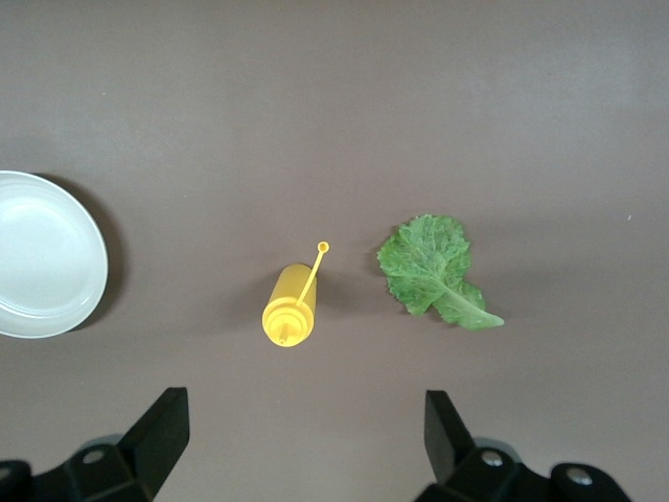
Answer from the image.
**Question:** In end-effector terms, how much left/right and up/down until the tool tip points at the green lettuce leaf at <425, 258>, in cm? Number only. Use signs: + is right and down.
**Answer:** 12.1, -1.5

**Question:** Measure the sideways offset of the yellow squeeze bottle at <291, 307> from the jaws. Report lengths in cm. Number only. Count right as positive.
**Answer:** -2.9

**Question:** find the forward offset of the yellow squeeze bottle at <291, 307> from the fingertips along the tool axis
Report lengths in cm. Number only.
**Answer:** 20.1

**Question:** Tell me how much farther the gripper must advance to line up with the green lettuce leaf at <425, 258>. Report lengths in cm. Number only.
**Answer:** 32.7

